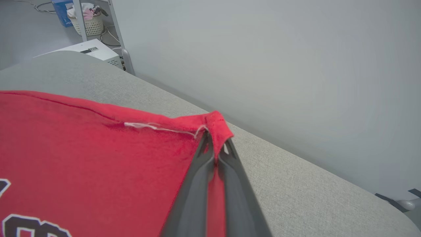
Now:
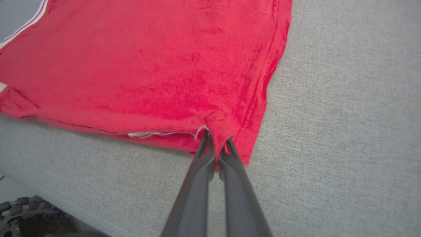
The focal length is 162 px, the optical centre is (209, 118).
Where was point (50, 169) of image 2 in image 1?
out of view
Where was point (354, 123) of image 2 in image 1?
out of view
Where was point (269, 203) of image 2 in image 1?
out of view
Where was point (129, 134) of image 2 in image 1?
moved
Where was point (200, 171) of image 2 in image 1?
on the gripper
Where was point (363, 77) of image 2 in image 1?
out of view
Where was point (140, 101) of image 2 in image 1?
out of view
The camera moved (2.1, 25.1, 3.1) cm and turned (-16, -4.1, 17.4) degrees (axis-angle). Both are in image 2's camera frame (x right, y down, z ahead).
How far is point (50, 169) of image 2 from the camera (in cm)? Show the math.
In image 1: out of view, so can't triangulate
Depth by eye ≈ 17.9 cm
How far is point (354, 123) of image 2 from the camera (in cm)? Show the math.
In image 1: out of view, so can't triangulate
Depth by eye ≈ 14.9 cm
